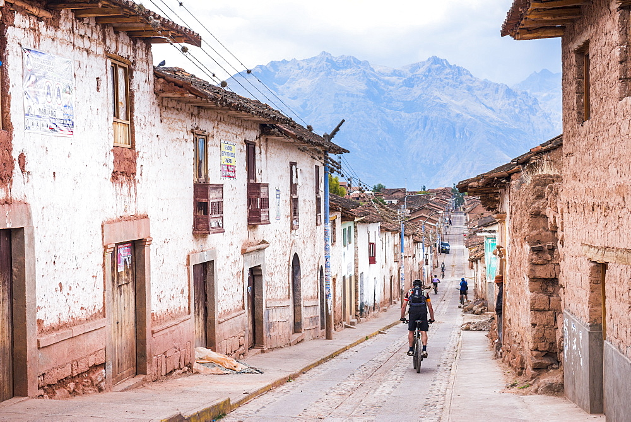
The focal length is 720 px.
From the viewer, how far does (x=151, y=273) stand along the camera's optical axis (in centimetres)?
1197

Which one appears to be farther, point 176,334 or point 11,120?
point 176,334

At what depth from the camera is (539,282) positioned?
10914 mm

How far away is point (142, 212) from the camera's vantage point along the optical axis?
11727 mm

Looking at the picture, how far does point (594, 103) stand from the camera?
8344 mm

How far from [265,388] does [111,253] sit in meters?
3.34

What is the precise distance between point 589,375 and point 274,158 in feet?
41.7

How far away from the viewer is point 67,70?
952 cm

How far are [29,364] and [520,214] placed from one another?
7.50 meters

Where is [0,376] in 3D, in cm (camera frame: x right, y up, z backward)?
(-355, -187, -817)

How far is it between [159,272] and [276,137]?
7.45 meters

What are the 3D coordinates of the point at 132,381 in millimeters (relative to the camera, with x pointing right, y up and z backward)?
(-2809, -2611, -11094)

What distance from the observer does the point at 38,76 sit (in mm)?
8875

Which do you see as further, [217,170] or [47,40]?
[217,170]

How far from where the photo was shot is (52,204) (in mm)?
9078

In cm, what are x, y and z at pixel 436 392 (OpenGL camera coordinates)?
(195, -292, -1162)

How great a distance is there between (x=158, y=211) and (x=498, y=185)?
7055 millimetres

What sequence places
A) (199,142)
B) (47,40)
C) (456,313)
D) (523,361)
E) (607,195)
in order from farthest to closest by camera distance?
(456,313)
(199,142)
(523,361)
(47,40)
(607,195)

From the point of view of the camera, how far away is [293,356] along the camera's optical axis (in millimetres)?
17797

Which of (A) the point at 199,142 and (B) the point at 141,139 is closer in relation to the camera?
(B) the point at 141,139

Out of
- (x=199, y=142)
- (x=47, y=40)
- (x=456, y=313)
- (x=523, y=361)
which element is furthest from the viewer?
(x=456, y=313)

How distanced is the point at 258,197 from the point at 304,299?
6.71m

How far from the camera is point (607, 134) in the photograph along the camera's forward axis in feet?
25.3
